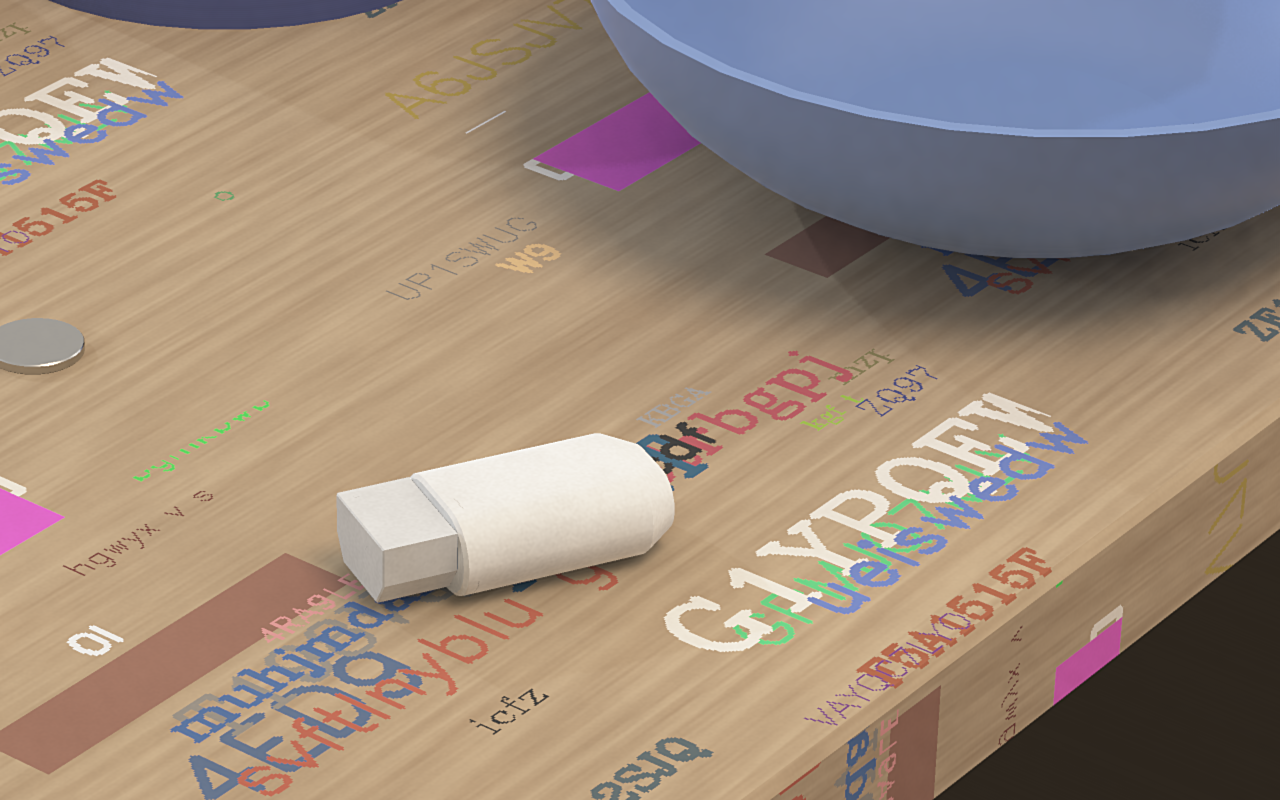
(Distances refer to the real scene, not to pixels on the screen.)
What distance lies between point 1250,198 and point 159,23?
246mm

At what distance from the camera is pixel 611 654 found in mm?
861

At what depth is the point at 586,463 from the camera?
0.884 metres

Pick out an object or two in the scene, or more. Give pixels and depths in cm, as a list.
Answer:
- plug (505, 518): 87.0 cm

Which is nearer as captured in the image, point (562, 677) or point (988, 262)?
point (562, 677)

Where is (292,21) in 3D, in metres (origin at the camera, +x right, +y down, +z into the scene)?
(-0.072, -0.079, 1.067)

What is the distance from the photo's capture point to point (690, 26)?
1029 millimetres

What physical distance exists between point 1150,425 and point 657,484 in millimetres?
103

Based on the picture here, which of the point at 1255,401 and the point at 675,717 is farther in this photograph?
the point at 1255,401

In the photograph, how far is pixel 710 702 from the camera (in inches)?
33.42

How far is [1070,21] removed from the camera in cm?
106.2

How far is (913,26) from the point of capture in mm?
1060

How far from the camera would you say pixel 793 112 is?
0.934 metres

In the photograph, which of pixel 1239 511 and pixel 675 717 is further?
pixel 1239 511

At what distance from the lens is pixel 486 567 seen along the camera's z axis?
868 mm

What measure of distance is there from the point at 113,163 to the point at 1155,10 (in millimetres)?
218

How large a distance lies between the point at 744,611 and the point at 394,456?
3.12 inches

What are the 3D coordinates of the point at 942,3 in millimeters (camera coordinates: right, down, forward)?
(63, -82, 1064)
